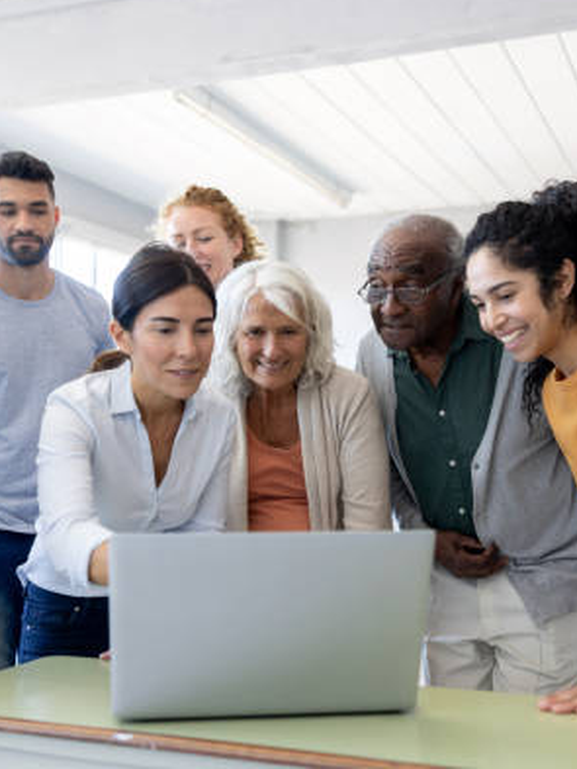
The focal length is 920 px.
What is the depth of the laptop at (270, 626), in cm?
102.2
